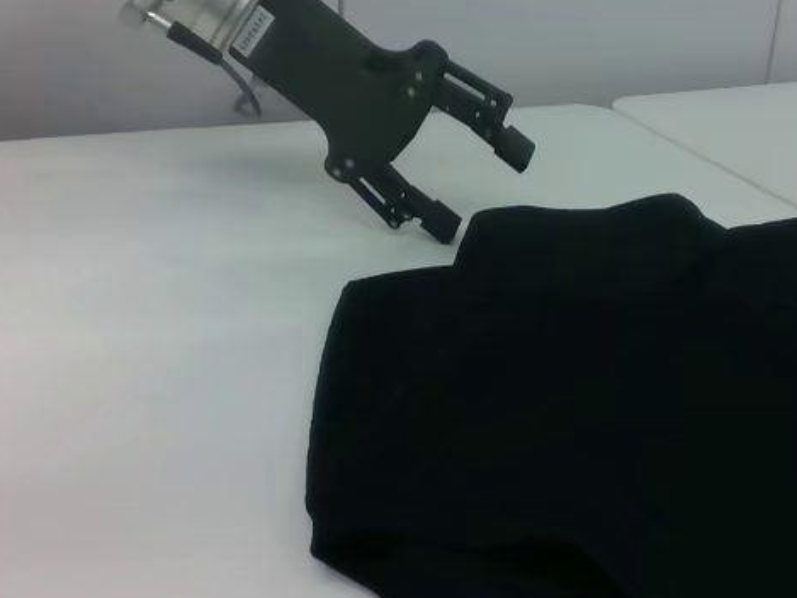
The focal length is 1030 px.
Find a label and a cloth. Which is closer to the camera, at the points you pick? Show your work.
Label: pixel (259, 21), depth ~ 48.8 cm
Cloth: pixel (641, 427), depth ~ 39.1 cm
Depths: 39.1 < 48.8
Closer to the camera: cloth
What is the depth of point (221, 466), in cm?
36.0
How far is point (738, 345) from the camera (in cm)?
44.9
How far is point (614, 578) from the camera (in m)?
0.312
